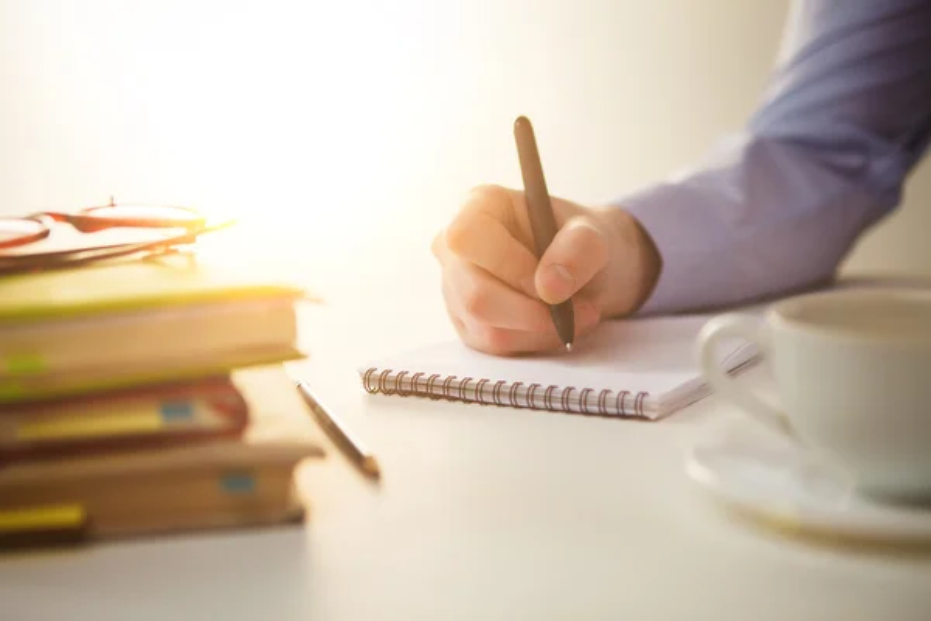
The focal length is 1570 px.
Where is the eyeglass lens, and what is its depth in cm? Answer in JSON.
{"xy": [143, 213], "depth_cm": 75.8}
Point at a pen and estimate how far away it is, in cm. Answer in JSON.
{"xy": [542, 216], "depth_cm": 88.4}
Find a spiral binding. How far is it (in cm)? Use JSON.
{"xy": [501, 395], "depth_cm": 80.2}
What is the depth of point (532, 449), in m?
0.736
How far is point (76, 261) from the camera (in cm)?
68.7
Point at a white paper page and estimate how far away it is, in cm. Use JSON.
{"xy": [587, 362], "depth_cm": 84.1}
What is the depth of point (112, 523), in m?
0.646
